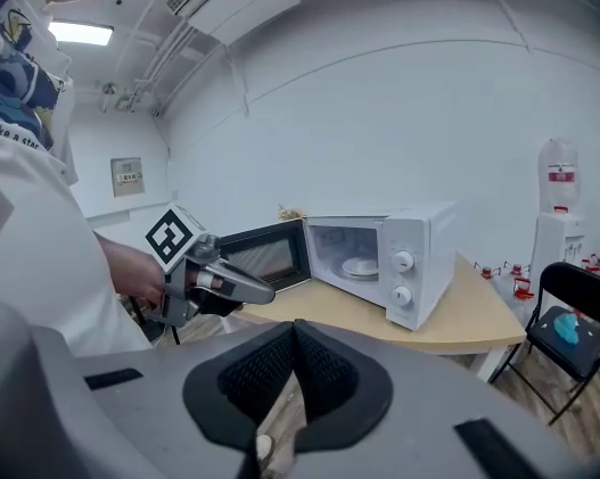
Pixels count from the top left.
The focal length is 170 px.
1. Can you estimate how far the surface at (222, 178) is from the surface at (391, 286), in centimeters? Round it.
That's roughly 187 cm.
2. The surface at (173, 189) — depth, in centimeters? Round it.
The surface at (173, 189) sits about 222 cm away.
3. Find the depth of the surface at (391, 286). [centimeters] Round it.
34 cm.
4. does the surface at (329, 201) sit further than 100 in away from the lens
No
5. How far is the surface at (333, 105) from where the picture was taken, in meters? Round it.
Around 1.06 m.
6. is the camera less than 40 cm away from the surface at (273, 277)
No
